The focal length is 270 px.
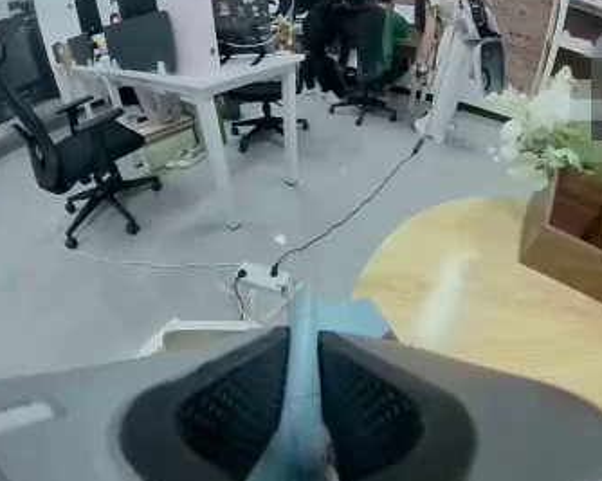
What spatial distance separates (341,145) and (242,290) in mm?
1414

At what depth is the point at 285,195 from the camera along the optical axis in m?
1.584

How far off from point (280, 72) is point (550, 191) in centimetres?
115.6

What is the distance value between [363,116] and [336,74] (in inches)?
27.08

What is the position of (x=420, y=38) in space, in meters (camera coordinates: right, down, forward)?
(1.006, -1.636, 1.758)

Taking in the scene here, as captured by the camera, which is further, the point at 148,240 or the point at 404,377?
the point at 148,240

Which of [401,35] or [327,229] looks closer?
[327,229]

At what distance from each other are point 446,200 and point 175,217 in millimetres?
1600

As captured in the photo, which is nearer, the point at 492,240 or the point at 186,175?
the point at 492,240

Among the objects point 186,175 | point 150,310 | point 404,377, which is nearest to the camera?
point 404,377

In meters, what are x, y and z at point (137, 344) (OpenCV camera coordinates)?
(-0.631, 0.425, 0.965)

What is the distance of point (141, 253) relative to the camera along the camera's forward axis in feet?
4.190

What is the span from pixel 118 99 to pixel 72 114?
1.154ft

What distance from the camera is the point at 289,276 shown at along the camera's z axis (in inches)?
46.06

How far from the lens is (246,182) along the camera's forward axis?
5.506 ft

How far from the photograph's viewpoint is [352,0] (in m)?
1.611

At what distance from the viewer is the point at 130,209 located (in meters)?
1.503

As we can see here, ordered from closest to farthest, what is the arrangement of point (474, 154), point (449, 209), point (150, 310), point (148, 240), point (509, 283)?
point (509, 283), point (449, 209), point (150, 310), point (148, 240), point (474, 154)

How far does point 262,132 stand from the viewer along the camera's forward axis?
2.180 metres

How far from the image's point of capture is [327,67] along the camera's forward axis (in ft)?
8.288

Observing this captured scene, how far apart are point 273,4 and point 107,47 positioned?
1.169m

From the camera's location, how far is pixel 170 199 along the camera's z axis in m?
1.568

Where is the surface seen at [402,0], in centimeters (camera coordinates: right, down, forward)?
(118.6, -269.5, 227.3)
